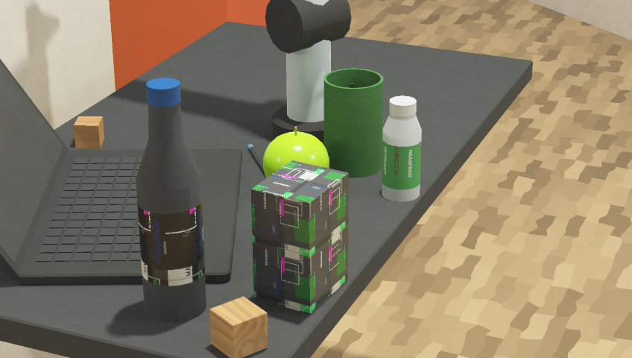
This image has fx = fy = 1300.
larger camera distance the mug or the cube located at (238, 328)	the mug
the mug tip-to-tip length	0.13 m
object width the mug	0.07 m
